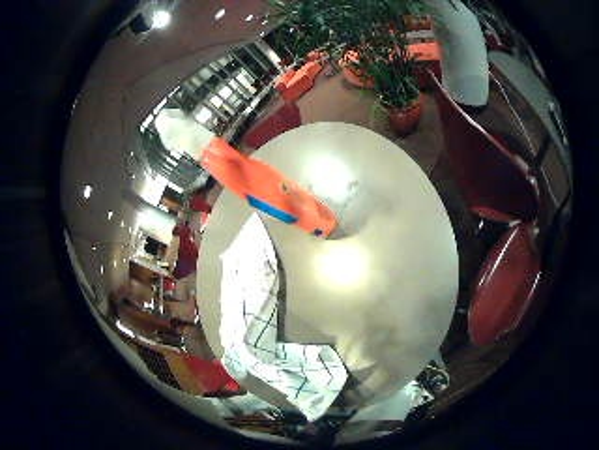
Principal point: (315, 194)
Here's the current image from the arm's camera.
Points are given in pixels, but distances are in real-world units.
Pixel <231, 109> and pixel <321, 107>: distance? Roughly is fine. 430cm
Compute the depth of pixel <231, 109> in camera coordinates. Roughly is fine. 449cm
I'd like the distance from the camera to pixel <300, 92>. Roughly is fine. 357cm
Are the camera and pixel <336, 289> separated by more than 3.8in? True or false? True
